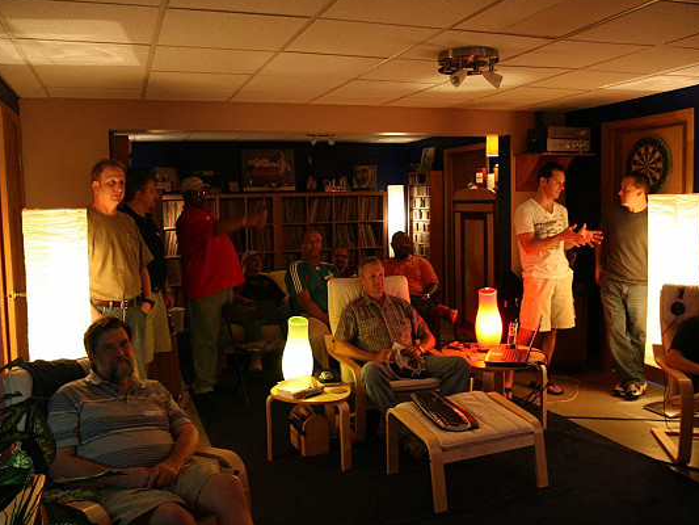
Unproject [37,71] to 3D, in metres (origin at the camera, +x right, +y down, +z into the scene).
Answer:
(-1.83, -1.12, 3.75)

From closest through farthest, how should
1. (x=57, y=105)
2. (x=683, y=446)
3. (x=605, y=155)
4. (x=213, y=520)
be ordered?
(x=213, y=520), (x=683, y=446), (x=57, y=105), (x=605, y=155)

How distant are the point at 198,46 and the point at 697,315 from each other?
3.37m

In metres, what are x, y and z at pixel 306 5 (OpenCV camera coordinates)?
(-0.18, -1.05, 2.62)

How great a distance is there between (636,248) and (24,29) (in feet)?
14.1

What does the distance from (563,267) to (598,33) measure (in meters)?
2.18

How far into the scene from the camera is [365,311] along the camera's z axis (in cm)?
414

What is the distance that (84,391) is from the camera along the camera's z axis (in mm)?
2588

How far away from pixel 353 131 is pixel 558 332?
252cm

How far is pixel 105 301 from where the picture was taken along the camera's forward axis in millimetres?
3623

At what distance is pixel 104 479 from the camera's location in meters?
2.29

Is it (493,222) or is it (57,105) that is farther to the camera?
(493,222)

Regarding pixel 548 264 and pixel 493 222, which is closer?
pixel 548 264

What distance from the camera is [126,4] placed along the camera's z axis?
2.54 metres

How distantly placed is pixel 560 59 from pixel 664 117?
1.84 metres

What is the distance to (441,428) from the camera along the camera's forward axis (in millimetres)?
3196

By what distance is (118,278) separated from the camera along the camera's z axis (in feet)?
11.9

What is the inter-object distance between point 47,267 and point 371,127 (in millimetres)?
3271

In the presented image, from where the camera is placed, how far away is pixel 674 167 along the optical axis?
5.12 m

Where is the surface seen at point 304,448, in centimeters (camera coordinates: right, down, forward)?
(-27, 111, 384)

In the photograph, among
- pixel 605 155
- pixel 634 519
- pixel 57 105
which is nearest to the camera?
pixel 634 519

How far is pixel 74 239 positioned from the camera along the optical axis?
10.2 ft

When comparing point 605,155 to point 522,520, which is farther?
point 605,155
